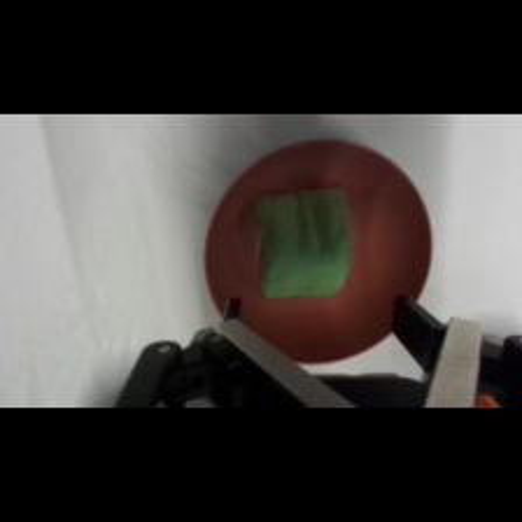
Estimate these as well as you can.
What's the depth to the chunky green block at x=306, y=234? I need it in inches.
9.8 inches from the camera.
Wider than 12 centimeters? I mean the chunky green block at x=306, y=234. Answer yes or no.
No.
